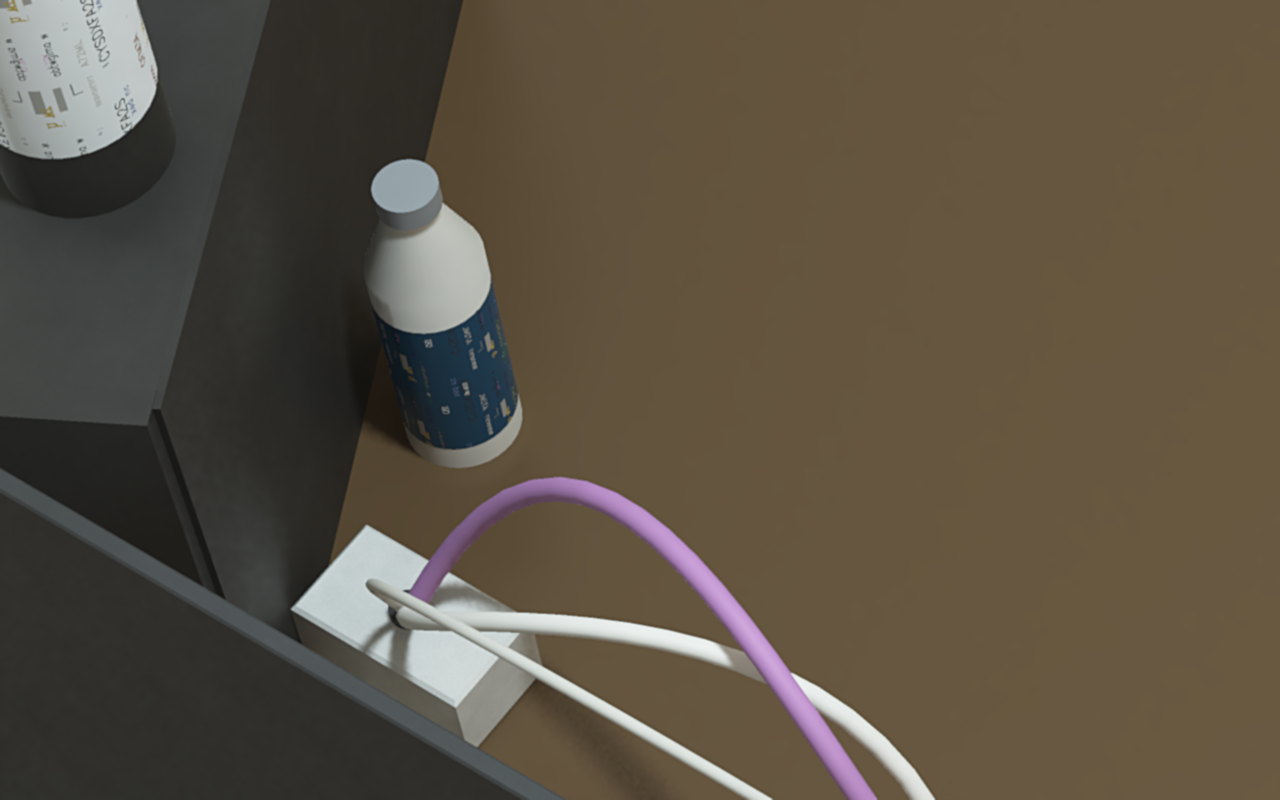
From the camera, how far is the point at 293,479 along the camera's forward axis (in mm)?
2045

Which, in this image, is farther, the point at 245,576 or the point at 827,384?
the point at 827,384

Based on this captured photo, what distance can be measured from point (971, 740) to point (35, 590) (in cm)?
52.4

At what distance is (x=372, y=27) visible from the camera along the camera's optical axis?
213.4 centimetres

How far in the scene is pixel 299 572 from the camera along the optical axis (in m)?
2.065

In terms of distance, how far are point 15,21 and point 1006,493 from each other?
0.549 metres

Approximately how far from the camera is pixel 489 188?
223.8 cm

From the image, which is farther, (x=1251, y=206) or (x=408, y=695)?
(x=1251, y=206)

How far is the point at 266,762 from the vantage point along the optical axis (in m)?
1.637

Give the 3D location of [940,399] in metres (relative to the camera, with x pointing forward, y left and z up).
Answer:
(2.132, -0.141, 0.000)

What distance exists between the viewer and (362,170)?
2.132 m

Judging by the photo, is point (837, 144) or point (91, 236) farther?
point (837, 144)

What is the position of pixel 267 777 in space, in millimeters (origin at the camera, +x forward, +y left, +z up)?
(1648, 135, -137)

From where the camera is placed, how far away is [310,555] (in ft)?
6.832

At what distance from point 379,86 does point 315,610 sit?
26.7 centimetres

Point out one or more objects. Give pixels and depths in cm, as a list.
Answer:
- bottle [439,322]: 205.0 cm

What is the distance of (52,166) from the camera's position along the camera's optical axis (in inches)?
73.65

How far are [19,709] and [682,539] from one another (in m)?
0.425
